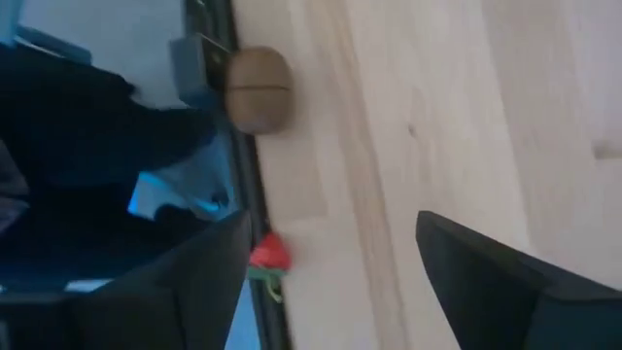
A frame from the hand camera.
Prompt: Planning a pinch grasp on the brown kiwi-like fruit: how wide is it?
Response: 4.7 centimeters

